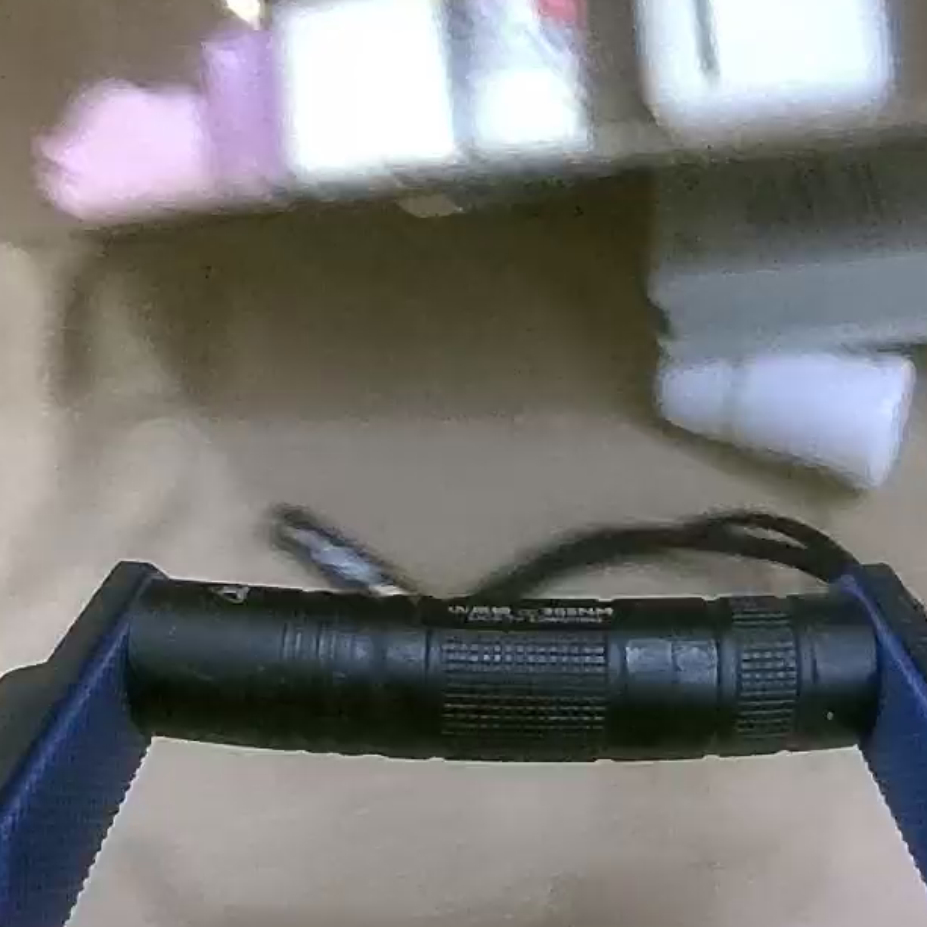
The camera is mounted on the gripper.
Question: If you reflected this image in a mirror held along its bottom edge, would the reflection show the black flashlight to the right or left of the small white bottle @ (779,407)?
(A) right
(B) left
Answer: B

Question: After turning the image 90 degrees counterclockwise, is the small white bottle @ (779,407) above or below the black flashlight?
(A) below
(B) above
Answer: B

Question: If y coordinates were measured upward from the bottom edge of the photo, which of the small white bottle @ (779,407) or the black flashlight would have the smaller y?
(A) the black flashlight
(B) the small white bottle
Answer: A

